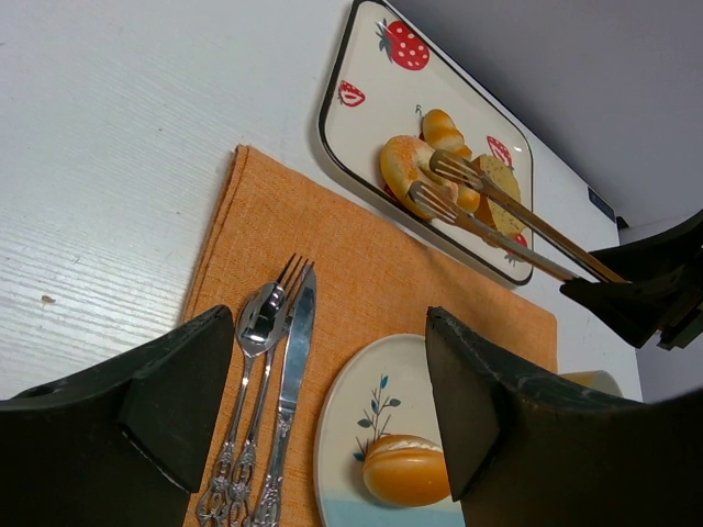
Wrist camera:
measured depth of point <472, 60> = 654 millimeters.
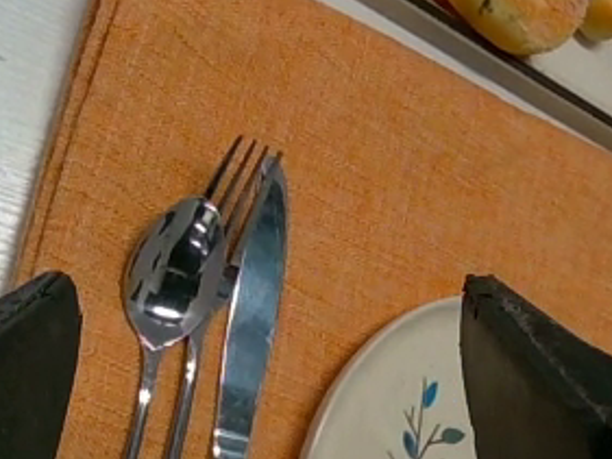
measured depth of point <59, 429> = 139 millimeters.
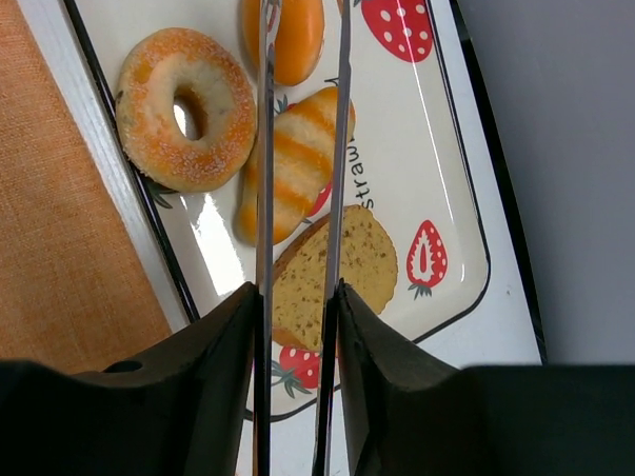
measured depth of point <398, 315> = 359 millimeters.
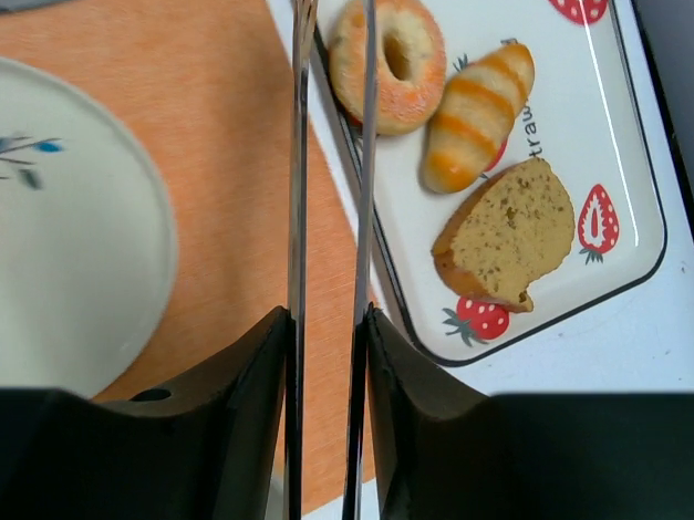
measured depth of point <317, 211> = 291 millimeters.
